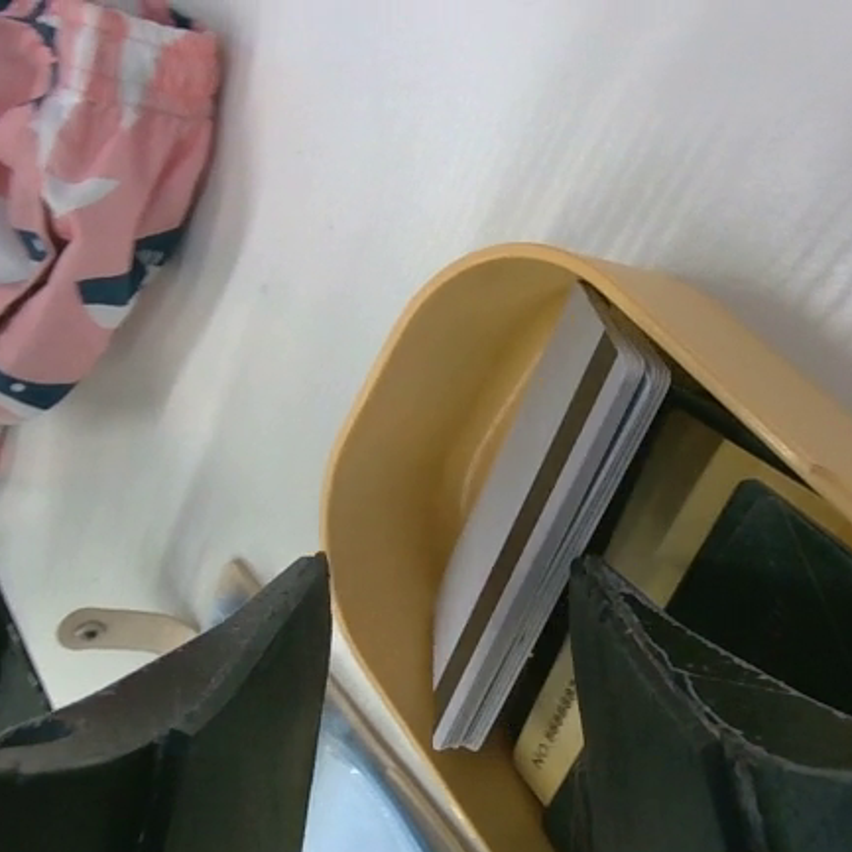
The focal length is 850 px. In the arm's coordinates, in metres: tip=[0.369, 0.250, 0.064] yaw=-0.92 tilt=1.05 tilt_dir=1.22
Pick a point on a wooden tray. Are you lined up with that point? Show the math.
Wooden tray: pixel (422, 431)
Spot straight below the gripper: (509, 559)
Gap right in the picture ~ -0.037 m
Gap up in the picture ~ 0.024 m
Picture right, in the arm's axes = (cos(yaw), sin(yaw)) = (cos(-0.92), sin(-0.92)) = (0.606, -0.796)
Picture up, in the arm's axes = (-sin(yaw), cos(yaw)) = (0.796, 0.606)
Move = gap right * picture right + gap up * picture up = -0.037 * (0.606, -0.796) + 0.024 * (0.796, 0.606) = (-0.003, 0.044) m
Target = tip + move = (0.369, 0.250) + (-0.003, 0.044) = (0.366, 0.294) m
Distance to move = sqrt((-0.003)**2 + 0.044**2) = 0.044 m
Lined up (within 0.02 m)? 0.044 >= 0.02, so no
